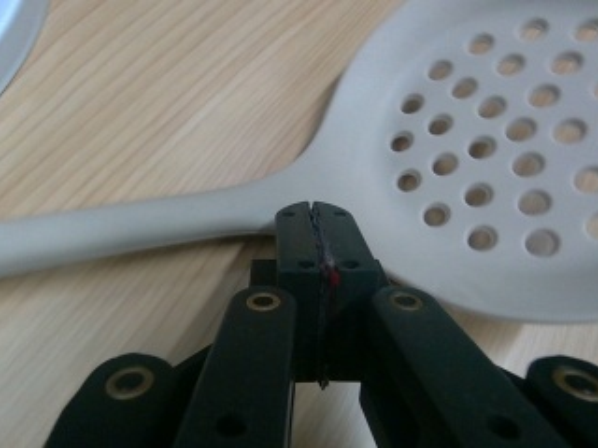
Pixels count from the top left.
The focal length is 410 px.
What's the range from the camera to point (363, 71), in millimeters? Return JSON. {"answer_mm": 136}
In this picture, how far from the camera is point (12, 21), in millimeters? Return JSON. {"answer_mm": 131}
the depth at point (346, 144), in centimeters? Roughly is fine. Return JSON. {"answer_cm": 12}
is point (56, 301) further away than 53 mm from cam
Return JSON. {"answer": true}
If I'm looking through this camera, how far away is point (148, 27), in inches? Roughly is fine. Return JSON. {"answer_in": 6}
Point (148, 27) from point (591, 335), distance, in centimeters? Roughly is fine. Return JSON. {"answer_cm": 18}
